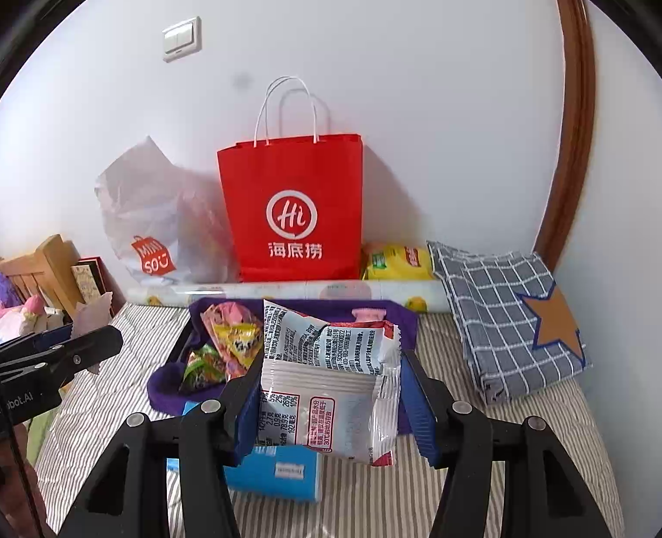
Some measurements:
Looking through the camera, the surface at (159, 413) is about 27cm away.
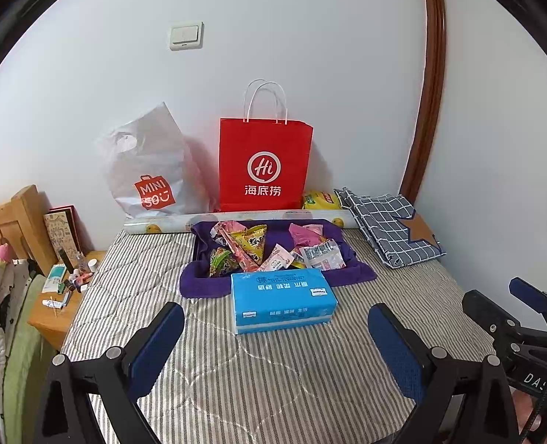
Looking through the camera, the white Miniso plastic bag at (151, 168) is about 46cm away.
